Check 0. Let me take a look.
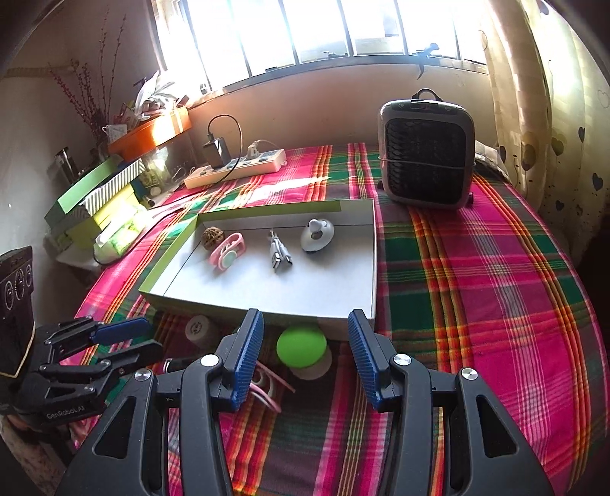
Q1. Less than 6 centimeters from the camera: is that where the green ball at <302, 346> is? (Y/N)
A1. N.

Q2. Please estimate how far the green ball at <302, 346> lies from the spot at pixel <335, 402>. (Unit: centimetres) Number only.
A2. 4.9

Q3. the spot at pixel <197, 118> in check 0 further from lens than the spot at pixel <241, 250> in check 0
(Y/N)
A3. Y.

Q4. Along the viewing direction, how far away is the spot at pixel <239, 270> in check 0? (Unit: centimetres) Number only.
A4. 25.4

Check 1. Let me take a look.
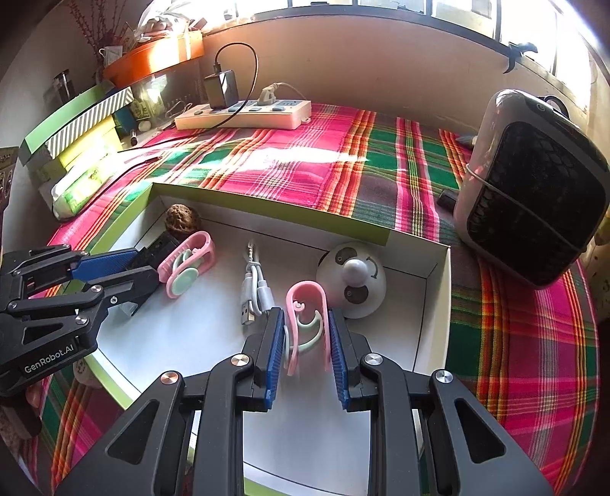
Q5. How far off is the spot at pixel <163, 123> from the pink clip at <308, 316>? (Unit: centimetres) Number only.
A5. 55.2

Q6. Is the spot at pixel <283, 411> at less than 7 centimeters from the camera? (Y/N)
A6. N.

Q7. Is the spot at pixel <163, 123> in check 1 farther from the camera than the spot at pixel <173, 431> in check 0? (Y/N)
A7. Y.

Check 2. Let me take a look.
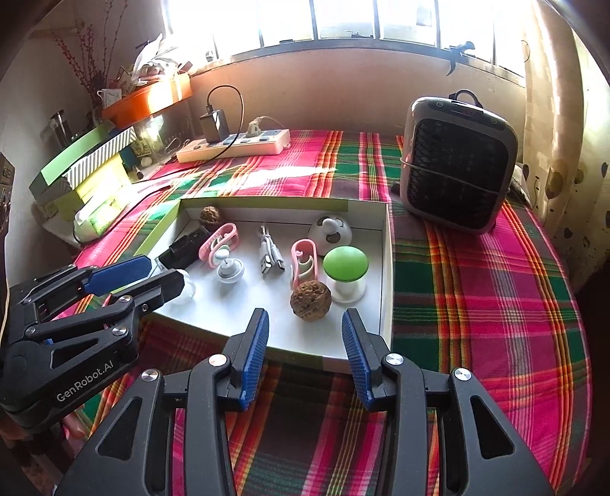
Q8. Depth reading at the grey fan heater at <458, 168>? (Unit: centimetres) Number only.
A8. 17.0

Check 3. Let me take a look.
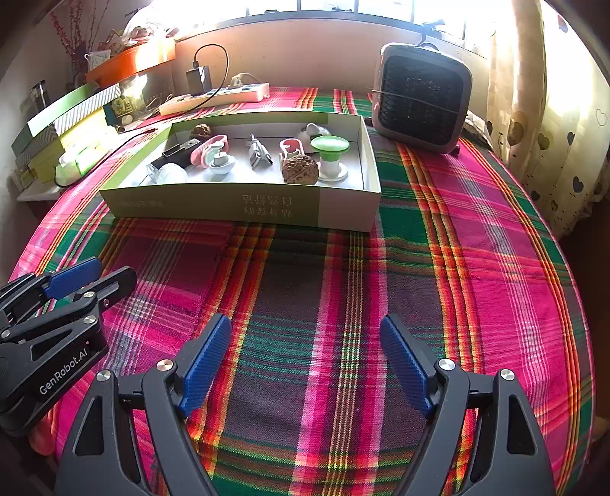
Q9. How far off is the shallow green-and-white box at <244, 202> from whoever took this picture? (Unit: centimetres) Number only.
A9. 15.0

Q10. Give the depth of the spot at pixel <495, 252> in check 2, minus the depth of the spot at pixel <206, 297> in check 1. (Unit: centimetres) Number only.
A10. 5.1

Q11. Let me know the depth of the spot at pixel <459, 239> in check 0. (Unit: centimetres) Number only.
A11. 21.8

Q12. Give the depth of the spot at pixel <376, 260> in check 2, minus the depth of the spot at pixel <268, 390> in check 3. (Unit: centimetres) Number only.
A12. 10.4

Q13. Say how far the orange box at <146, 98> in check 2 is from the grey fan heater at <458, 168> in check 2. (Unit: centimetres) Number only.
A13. 61.9

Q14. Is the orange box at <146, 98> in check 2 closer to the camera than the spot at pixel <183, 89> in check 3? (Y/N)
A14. Y.

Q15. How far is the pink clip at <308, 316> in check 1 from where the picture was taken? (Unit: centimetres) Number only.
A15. 12.3

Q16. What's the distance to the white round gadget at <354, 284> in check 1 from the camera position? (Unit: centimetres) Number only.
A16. 12.2

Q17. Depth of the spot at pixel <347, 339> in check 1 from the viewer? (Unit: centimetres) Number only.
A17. 8.8

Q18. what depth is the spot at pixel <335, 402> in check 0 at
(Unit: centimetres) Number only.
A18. 13.8

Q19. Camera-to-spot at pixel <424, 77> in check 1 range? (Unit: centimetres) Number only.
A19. 29.6

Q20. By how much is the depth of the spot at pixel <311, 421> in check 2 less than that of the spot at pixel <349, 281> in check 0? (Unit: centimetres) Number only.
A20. 8.7

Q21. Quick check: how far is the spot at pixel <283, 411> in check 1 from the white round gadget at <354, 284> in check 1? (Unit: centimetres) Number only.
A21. 7.7

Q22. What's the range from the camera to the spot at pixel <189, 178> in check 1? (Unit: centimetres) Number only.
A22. 23.6

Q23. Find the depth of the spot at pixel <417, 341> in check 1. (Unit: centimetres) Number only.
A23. 11.8

